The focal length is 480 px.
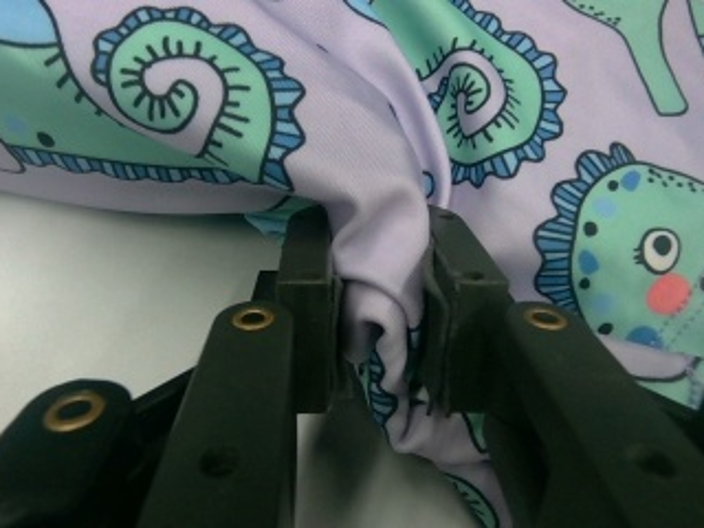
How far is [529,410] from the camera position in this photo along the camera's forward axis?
6.3 cm

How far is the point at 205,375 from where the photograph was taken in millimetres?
59

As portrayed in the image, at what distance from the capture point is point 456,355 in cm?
7.9

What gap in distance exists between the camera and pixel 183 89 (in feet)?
0.28

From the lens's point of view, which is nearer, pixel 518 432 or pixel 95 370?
pixel 518 432

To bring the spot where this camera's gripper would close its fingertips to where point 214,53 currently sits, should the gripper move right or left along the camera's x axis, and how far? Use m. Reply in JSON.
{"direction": "left", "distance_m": 0.032}

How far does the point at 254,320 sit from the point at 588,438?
0.154 ft

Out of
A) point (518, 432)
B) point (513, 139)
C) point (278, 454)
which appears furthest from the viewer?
point (513, 139)

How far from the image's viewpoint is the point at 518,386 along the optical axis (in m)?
0.07

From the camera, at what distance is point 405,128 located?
107 mm

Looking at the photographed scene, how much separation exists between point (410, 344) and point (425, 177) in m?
0.04

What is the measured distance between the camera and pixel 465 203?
0.12 m

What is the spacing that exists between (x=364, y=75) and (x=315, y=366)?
0.208 feet

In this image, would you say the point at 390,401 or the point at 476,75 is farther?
the point at 476,75

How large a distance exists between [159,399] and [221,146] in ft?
0.15

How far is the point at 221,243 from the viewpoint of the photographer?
0.13m

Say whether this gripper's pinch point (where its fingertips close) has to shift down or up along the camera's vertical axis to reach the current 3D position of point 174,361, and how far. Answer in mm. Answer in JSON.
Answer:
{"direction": "down", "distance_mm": 23}

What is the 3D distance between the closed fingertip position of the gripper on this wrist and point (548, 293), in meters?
0.04

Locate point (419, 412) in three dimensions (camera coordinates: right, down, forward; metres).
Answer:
(0.013, 0.028, 0.090)

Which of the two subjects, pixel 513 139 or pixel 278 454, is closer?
pixel 278 454

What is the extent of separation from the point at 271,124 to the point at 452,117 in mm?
52

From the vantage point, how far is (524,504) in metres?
0.07

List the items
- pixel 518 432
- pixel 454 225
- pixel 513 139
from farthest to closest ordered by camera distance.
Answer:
pixel 513 139 → pixel 454 225 → pixel 518 432

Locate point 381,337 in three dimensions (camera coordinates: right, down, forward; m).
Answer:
(0.005, 0.013, 0.087)

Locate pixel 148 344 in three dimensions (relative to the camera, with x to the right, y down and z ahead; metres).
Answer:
(-0.053, 0.021, 0.122)

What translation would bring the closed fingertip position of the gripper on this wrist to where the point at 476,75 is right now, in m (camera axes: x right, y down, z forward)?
(0.025, -0.049, 0.007)

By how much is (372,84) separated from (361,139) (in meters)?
0.02
